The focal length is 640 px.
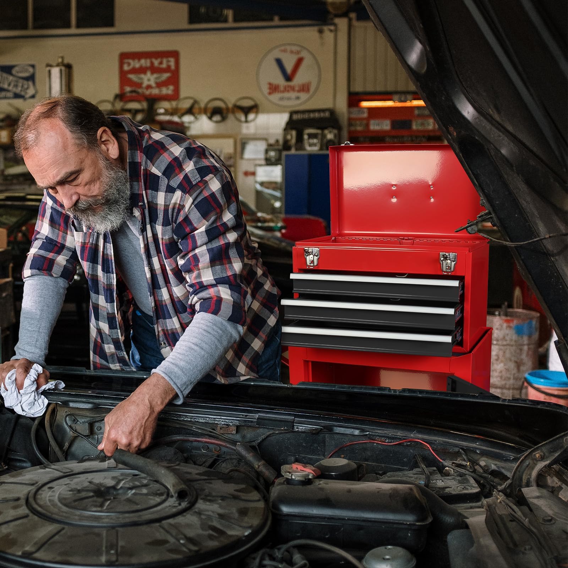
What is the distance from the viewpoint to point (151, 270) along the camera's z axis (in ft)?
5.69

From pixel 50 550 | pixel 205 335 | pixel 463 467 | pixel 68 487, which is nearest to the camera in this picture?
pixel 50 550

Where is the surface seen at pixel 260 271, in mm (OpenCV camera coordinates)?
(-73, -38, 2012)

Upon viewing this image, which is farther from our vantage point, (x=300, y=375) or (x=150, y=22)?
(x=150, y=22)

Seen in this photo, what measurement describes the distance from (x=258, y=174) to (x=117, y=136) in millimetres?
8788

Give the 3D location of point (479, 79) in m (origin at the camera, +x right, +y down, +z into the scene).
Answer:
(0.29, -0.30, 0.94)

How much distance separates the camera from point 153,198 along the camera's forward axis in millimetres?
1689

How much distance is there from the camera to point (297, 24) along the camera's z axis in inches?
395

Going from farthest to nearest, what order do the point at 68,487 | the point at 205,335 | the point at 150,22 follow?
the point at 150,22 → the point at 205,335 → the point at 68,487

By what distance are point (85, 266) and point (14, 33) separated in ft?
34.7

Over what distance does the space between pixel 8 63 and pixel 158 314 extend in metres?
10.6

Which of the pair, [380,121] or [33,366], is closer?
[33,366]

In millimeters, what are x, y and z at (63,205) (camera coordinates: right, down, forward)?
(-607, -216, 1775)

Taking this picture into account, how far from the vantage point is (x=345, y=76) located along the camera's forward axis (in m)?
10.1

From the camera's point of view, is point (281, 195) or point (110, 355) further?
point (281, 195)

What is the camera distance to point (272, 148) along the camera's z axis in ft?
33.5

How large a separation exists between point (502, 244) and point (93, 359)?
1.39 m

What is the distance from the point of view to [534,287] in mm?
1042

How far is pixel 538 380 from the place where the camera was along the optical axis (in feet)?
8.79

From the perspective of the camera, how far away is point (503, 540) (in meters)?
0.92

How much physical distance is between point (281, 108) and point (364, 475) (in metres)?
9.58

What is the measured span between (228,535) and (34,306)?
1.17m

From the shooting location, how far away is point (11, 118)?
10.5 metres
